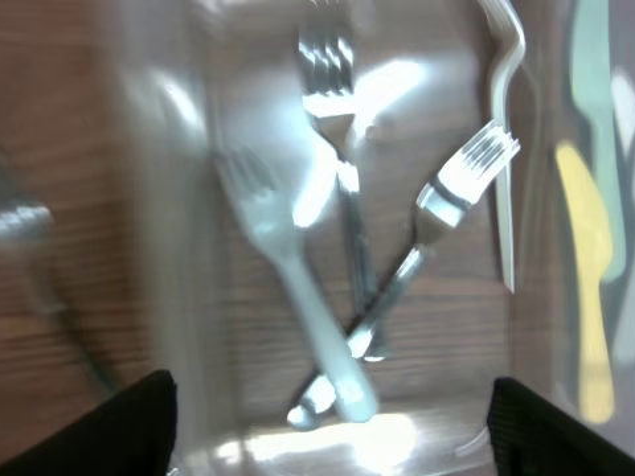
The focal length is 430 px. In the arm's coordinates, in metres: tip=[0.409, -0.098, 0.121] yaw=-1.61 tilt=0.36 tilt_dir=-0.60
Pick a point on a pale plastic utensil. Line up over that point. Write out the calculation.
Pale plastic utensil: at (588, 212)
Spot straight below the gripper: (283, 265)
Gap right in the picture ~ 0.171 m
Gap up in the picture ~ 0.028 m
Picture right, in the arm's axes = (cos(yaw), sin(yaw)) = (cos(-1.61), sin(-1.61)) = (-0.039, -0.999)
Picture up, in the arm's axes = (-sin(yaw), cos(yaw)) = (0.999, -0.039)
Move = gap right * picture right + gap up * picture up = 0.171 * (-0.039, -0.999) + 0.028 * (0.999, -0.039) = (0.021, -0.172) m
Target = tip + move = (0.409, -0.098) + (0.021, -0.172) = (0.430, -0.270) m
Distance to move = sqrt(0.021**2 + (-0.172)**2) = 0.173 m
Lined up to begin with (within 0.02 m)? 0.173 >= 0.02, so no
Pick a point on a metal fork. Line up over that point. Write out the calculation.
Metal fork: at (506, 25)
Spot straight below the gripper: (283, 265)
Gap right in the picture ~ 0.116 m
Gap up in the picture ~ 0.126 m
Picture right, in the arm's axes = (cos(yaw), sin(yaw)) = (cos(-1.61), sin(-1.61)) = (-0.039, -0.999)
Picture up, in the arm's axes = (-sin(yaw), cos(yaw)) = (0.999, -0.039)
Move = gap right * picture right + gap up * picture up = 0.116 * (-0.039, -0.999) + 0.126 * (0.999, -0.039) = (0.121, -0.121) m
Target = tip + move = (0.409, -0.098) + (0.121, -0.121) = (0.530, -0.219) m
Distance to move = sqrt(0.121**2 + (-0.121)**2) = 0.171 m
Lined up to begin with (within 0.02 m)? 0.171 >= 0.02, so no
